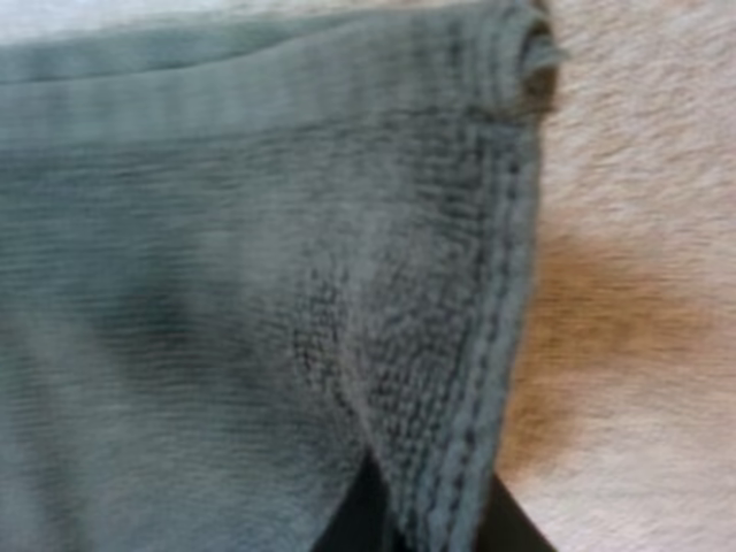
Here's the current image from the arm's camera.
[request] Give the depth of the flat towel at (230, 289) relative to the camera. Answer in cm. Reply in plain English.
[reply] The distance from the camera to the flat towel at (230, 289) is 15.2 cm.
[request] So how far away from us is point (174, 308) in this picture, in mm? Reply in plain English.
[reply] The range from the camera to point (174, 308) is 157 mm.
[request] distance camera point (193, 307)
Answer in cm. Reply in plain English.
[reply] The z-distance from the camera to point (193, 307) is 15.6 cm.
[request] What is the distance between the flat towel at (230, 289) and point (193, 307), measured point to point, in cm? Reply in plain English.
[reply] Measured in 3D, the distance from the flat towel at (230, 289) to point (193, 307) is 1.1 cm.
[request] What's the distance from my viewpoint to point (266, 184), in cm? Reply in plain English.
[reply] Looking through the camera, point (266, 184) is about 14.3 cm away.
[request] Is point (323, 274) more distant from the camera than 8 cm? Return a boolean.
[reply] True
